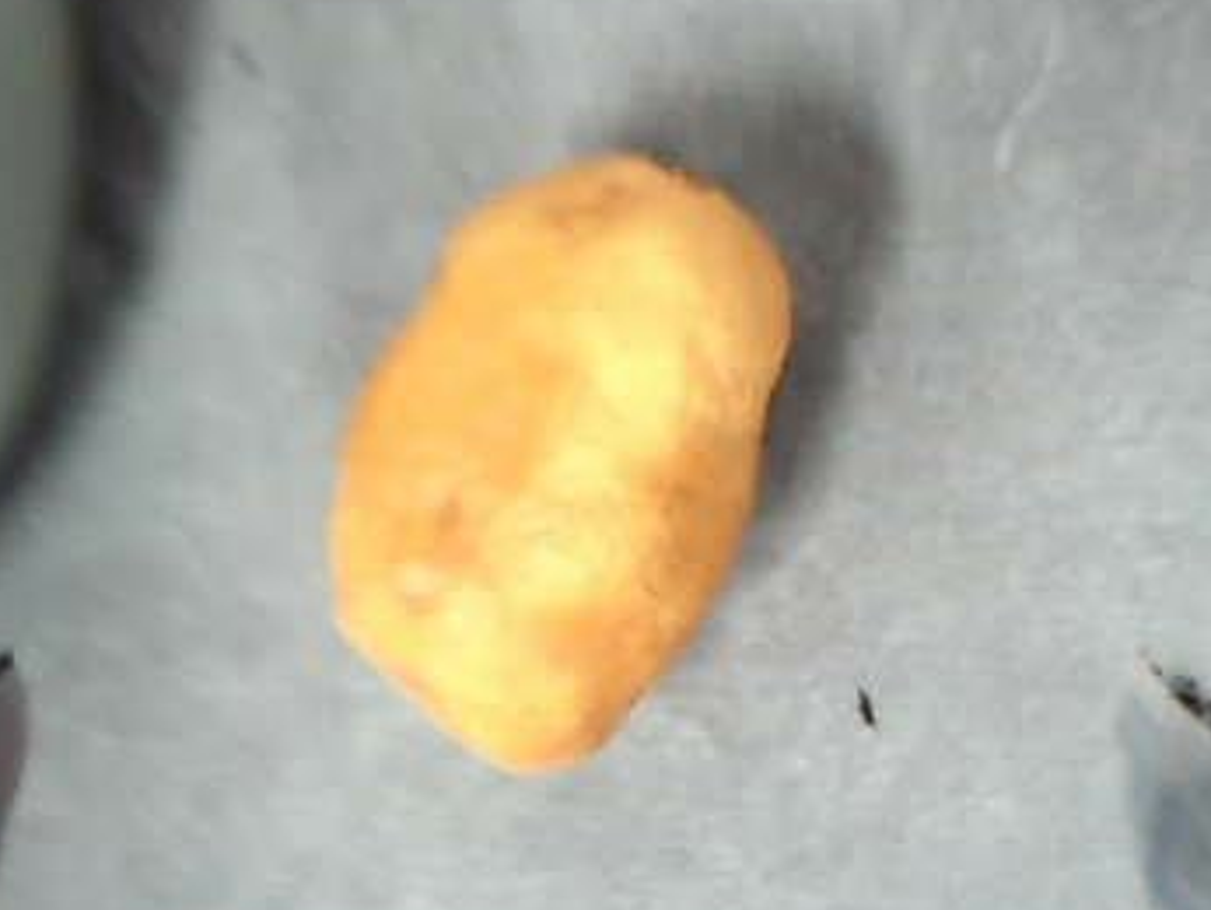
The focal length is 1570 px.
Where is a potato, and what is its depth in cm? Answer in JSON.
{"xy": [558, 456], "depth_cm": 21.5}
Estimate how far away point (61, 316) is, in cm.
32.8
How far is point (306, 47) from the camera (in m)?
0.30
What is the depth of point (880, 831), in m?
0.25
